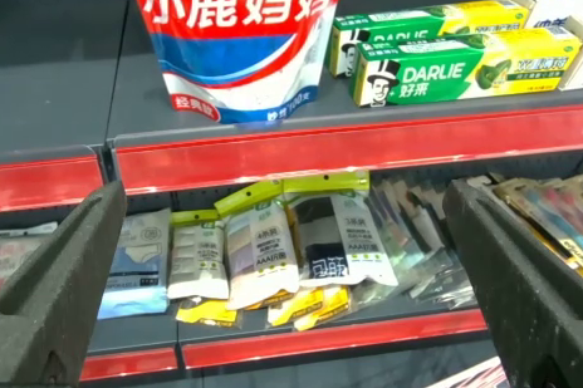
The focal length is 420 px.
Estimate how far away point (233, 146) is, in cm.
32.4
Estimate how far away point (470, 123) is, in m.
0.36
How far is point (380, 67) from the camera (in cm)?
32.4
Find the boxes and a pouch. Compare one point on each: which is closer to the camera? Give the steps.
Boxes: at (441, 59), depth ≈ 33.2 cm
Pouch: at (234, 47), depth ≈ 28.2 cm
Compare the depths: 28.2 < 33.2
Closer: pouch
